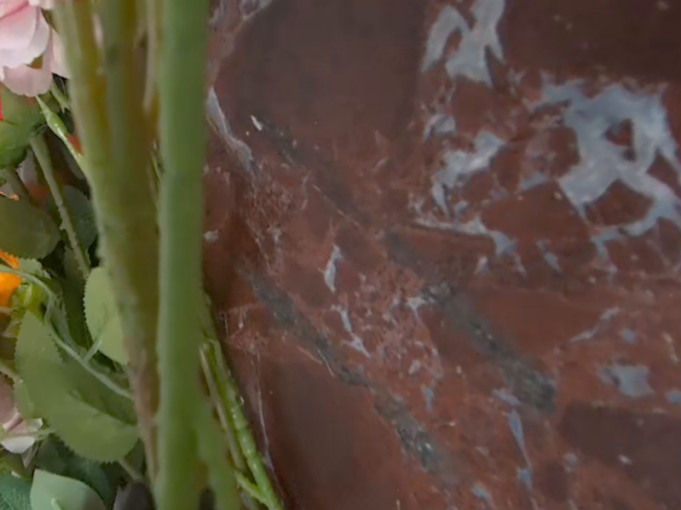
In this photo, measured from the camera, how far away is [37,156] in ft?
0.80

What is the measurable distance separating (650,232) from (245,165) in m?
0.11

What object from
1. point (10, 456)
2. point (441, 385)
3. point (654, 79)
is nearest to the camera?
point (654, 79)

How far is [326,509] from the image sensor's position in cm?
22.6

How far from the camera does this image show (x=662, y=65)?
12.6 cm

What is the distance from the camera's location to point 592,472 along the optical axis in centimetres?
16.4

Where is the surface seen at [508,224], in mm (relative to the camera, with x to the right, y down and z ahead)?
(36, -8, 153)

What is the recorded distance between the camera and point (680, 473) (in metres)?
0.15

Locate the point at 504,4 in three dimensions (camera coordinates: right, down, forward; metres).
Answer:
(0.034, -0.051, 0.135)

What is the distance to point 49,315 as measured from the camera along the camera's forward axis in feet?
0.88

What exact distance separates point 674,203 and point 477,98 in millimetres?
41

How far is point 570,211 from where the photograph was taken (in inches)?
5.69

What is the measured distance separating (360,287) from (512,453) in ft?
0.17

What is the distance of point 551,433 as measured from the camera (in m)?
0.17

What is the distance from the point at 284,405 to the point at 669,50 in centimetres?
15.3

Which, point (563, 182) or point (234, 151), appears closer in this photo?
point (563, 182)

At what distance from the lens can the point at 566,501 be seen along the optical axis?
17.0 cm

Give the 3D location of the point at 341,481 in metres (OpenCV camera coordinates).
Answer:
(-0.003, 0.072, 0.217)

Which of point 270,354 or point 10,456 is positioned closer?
point 270,354

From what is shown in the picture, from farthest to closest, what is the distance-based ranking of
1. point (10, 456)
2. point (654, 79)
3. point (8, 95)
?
1. point (10, 456)
2. point (8, 95)
3. point (654, 79)

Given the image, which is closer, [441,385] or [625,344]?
[625,344]

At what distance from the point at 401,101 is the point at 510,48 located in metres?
0.03
